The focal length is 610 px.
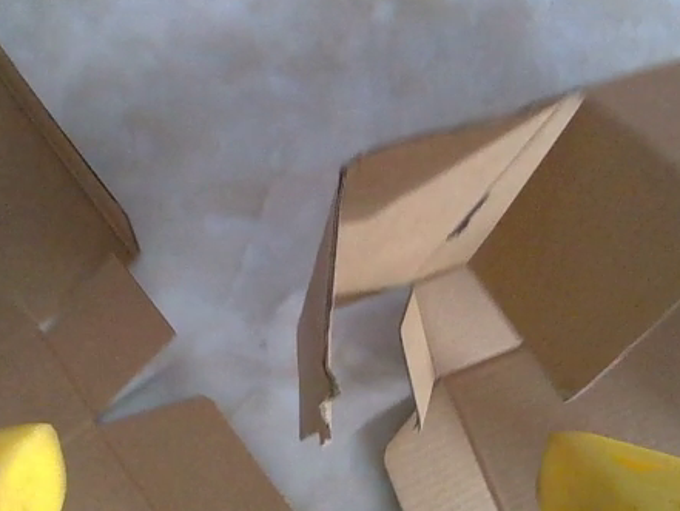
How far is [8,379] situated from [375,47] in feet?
0.826

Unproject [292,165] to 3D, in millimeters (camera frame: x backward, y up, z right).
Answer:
(-308, 46, -25)

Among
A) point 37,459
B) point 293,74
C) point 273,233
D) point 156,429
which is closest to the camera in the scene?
point 37,459

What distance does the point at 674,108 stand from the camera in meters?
0.135

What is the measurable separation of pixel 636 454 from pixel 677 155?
6.6 cm

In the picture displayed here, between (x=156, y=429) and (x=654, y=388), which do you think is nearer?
(x=156, y=429)

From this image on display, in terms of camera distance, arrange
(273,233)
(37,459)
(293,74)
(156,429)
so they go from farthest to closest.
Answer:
(293,74)
(273,233)
(156,429)
(37,459)

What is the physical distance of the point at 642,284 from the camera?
0.130m

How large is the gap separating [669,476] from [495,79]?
305 millimetres

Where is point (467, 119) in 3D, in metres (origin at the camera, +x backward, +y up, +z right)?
(-0.339, 0.075, 0.070)

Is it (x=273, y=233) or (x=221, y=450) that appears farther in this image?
(x=273, y=233)

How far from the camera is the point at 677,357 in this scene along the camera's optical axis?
0.318m

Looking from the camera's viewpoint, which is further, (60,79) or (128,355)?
(60,79)

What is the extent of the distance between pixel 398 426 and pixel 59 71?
0.794 feet

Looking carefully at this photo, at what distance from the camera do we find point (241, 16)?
1.080 feet

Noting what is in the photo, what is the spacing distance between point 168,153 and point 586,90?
21.2 cm

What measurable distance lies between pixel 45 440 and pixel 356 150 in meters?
0.252

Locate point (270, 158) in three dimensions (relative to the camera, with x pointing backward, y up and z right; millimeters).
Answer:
(-307, 50, -36)

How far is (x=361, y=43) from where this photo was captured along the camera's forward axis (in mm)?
339

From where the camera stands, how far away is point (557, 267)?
152 millimetres

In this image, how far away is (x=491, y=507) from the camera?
10.97 inches

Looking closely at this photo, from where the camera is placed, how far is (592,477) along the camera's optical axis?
82mm

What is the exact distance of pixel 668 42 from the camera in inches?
15.21
